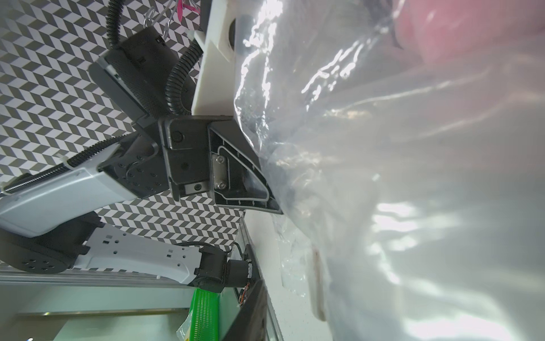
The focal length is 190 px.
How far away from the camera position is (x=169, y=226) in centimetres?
73.6

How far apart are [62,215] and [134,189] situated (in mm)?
135

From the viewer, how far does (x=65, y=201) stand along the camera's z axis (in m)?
0.244

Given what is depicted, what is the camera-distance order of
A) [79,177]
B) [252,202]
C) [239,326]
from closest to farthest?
[239,326] < [252,202] < [79,177]

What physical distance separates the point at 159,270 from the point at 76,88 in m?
0.540

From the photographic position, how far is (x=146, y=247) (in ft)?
1.301

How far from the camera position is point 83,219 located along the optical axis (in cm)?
32.7

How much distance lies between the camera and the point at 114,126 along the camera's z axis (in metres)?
0.595

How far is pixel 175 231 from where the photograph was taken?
2.468ft

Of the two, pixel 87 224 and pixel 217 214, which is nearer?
pixel 87 224

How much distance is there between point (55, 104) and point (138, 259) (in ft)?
1.669

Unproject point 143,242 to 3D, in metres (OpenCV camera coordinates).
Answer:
(-0.272, 0.138, 0.397)

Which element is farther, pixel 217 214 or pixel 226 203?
pixel 217 214

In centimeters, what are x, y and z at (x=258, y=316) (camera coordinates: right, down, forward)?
(-0.6, 5.1, 7.1)

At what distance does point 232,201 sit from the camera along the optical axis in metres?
0.144

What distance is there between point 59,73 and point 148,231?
0.513 metres

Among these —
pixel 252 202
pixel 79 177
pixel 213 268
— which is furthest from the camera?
pixel 213 268

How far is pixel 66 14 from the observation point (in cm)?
49.0

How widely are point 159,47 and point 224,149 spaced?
124 millimetres

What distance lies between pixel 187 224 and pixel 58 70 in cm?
56.3

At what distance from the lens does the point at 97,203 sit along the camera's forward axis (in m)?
0.248

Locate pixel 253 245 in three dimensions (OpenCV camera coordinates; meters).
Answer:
(-0.058, 0.194, 0.541)
